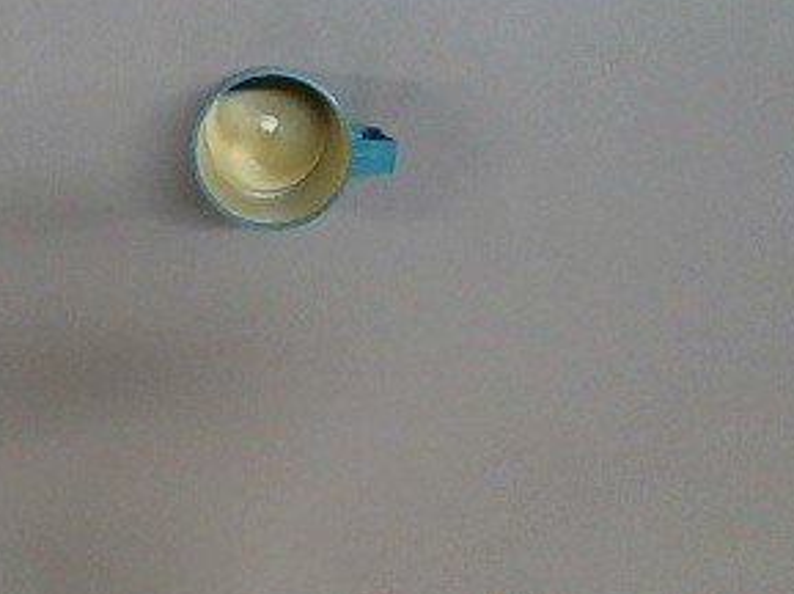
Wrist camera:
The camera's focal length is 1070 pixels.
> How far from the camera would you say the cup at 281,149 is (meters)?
about 0.630 meters
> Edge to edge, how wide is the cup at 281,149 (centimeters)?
about 9.6 centimeters
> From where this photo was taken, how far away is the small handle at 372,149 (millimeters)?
about 608 millimeters
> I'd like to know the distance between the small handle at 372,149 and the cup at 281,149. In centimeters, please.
about 5.6 centimeters
